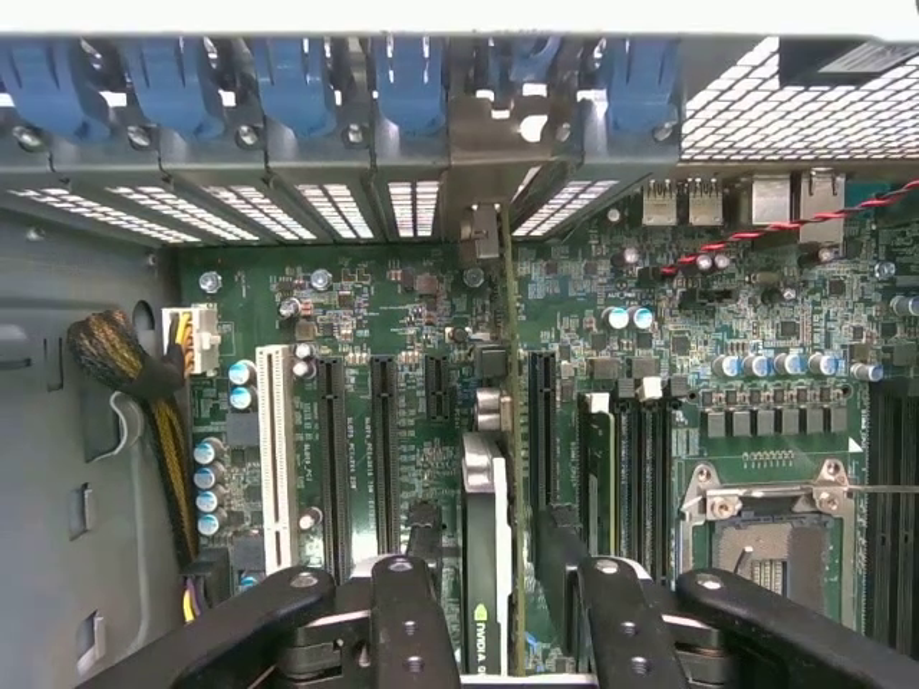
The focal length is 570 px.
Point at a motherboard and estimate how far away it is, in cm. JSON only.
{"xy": [694, 402], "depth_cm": 22.7}
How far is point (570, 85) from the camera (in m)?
0.110
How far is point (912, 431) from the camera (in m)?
0.231
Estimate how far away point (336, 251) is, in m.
0.216
